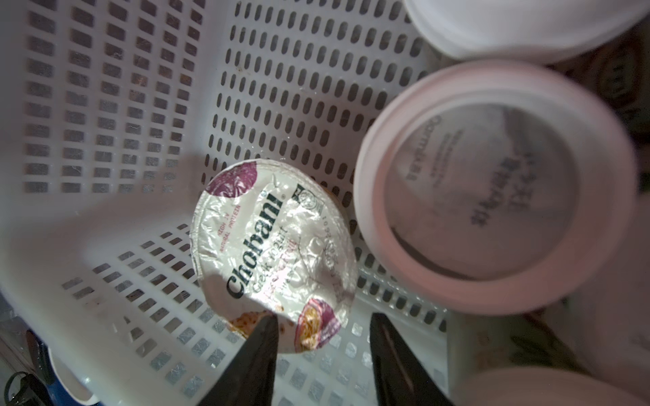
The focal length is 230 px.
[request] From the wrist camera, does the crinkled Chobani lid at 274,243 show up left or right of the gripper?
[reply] Going by the photo, left.
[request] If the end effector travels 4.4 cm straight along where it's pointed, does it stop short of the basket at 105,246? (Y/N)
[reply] Y.
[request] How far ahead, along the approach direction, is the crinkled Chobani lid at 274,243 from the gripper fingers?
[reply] It's 3.2 cm.
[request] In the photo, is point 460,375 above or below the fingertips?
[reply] Point 460,375 appears below the fingertips in the photo.
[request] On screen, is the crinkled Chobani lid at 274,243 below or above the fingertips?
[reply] The crinkled Chobani lid at 274,243 appears above the fingertips in the frame.
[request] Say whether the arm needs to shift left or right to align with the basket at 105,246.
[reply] Hmm, left.
